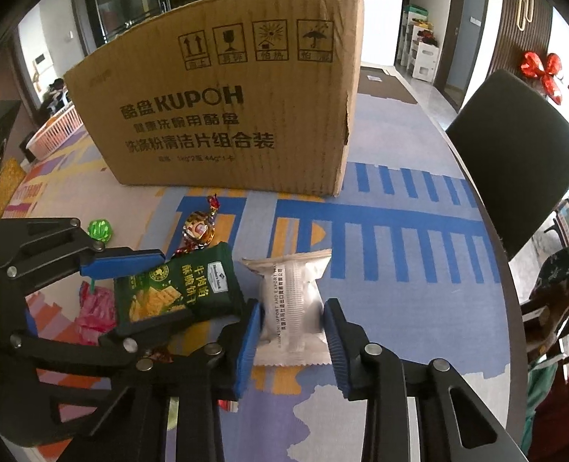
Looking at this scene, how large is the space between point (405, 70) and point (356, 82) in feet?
12.823

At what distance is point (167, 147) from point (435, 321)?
0.762ft

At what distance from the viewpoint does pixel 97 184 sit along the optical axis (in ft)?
0.757

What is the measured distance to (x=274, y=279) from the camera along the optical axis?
0.118m

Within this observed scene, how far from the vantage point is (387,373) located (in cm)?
5.7

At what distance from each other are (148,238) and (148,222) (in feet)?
0.060

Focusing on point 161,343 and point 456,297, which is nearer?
point 161,343

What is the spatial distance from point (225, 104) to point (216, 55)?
3.3 cm

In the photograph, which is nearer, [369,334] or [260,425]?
[260,425]

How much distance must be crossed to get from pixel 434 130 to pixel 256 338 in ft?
1.053

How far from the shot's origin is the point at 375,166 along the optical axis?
0.205m

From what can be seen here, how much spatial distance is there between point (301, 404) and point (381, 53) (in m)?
1.425

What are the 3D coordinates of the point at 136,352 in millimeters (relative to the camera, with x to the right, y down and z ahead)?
(-69, 55, 82)

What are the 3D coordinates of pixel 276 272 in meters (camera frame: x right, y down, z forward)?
(-0.004, 0.021, 0.119)

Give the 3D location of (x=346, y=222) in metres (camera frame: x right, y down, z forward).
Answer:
(0.046, -0.007, 0.171)

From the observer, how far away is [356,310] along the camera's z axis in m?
0.133

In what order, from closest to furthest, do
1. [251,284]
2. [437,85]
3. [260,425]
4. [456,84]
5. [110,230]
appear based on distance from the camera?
[260,425] → [251,284] → [110,230] → [456,84] → [437,85]

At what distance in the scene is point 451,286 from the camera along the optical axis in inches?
5.28

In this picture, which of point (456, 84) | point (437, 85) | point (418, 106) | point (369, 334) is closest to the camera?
point (369, 334)

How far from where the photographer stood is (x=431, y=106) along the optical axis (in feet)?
6.199

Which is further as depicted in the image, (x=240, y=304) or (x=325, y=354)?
(x=240, y=304)

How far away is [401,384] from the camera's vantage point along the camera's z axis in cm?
5.1

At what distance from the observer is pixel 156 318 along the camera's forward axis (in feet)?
0.337
